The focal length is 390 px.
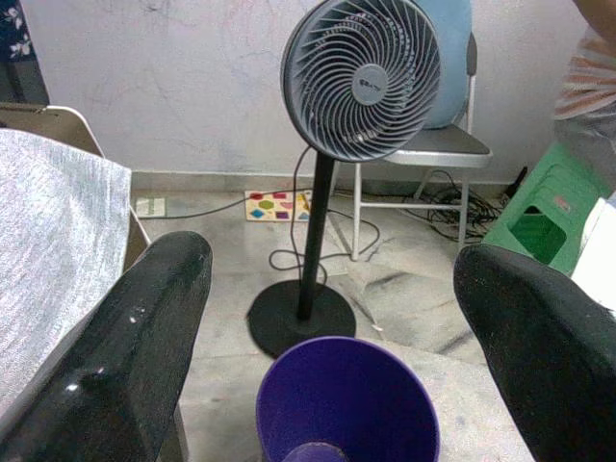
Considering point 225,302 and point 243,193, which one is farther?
point 243,193

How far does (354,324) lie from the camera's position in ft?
3.47

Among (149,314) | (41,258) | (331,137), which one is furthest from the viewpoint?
(331,137)

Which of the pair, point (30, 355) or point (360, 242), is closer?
point (30, 355)

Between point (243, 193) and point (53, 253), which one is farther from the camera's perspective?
point (243, 193)

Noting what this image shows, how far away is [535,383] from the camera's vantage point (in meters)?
0.07

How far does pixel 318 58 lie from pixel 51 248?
483mm

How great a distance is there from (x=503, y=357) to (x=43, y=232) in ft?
0.71

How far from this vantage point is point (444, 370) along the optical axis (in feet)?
3.30

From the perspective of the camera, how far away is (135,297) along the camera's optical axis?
0.07 m

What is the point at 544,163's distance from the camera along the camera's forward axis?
1.03 metres

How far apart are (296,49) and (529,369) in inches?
22.40

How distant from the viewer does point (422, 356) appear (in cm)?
102.8

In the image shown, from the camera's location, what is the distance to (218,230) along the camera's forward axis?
1322mm

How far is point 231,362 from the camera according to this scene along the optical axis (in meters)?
0.94

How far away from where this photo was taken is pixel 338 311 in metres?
1.09

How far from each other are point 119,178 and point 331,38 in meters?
0.42

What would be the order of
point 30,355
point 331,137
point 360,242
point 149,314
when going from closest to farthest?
point 149,314 → point 30,355 → point 331,137 → point 360,242

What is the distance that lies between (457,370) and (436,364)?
0.06 m

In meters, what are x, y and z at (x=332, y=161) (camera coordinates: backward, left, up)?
(-0.791, -0.045, 0.141)

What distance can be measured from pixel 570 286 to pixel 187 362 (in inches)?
3.13

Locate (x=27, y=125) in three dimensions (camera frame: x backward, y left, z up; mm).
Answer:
(-299, 216, 81)

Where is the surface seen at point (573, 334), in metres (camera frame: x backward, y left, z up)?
(-0.062, -0.042, -0.016)
